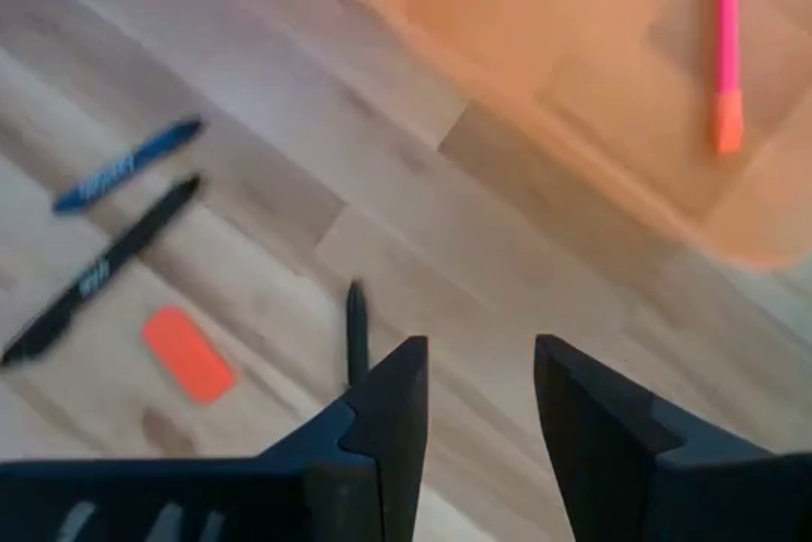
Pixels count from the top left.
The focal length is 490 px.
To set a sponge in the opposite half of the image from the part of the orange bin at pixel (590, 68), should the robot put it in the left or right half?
left
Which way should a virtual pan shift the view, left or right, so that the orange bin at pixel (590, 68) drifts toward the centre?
right
